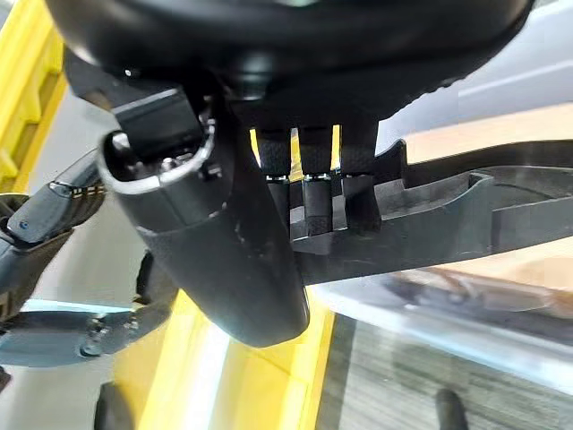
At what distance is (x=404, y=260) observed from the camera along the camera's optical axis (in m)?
0.11

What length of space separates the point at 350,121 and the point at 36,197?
0.736ft

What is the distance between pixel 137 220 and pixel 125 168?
0.039 ft

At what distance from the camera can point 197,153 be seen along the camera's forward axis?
0.06 m

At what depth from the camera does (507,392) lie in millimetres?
584

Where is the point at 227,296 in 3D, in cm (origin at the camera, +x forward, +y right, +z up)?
(7.9, -1.7, -2.2)

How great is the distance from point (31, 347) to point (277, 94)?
0.877 ft

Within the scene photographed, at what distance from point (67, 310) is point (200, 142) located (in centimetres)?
24.4

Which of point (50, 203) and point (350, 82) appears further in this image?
point (50, 203)

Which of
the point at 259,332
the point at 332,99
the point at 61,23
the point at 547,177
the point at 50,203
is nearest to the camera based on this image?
the point at 61,23

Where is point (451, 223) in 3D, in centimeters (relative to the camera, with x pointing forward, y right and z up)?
(10.9, 6.7, 0.0)

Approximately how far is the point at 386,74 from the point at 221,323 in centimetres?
8.1

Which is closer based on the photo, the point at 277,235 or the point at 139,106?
the point at 139,106

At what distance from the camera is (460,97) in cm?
42.4

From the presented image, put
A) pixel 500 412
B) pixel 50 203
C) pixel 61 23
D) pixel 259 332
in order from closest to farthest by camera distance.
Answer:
pixel 61 23 < pixel 259 332 < pixel 50 203 < pixel 500 412

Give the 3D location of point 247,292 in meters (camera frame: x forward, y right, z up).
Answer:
(0.079, -0.011, -0.021)

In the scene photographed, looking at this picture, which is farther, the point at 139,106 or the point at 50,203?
the point at 50,203

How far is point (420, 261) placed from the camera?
4.43 inches

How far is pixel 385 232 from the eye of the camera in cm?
11.0

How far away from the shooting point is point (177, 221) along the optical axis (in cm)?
6.0

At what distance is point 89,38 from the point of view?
45 mm

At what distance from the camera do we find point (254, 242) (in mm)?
71

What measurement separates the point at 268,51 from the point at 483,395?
0.85 metres
